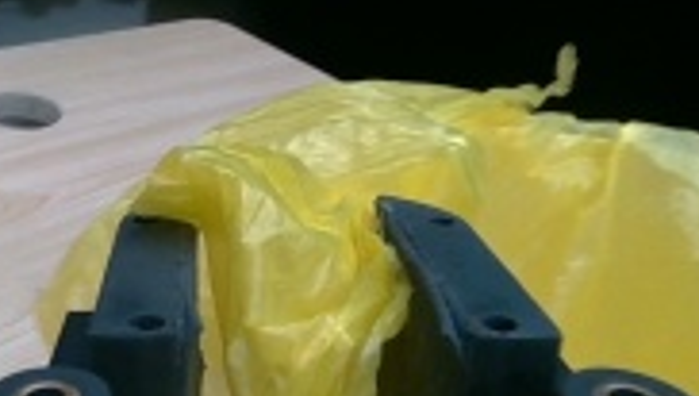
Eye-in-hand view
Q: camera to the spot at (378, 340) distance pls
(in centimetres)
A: 9.1 centimetres
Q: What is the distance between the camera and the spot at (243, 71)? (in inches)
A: 24.5 inches
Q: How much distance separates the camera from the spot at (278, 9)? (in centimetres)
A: 139.1 centimetres
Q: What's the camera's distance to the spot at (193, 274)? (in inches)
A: 3.4 inches
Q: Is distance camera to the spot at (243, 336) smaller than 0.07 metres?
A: no
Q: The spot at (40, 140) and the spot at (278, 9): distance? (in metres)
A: 0.979 metres
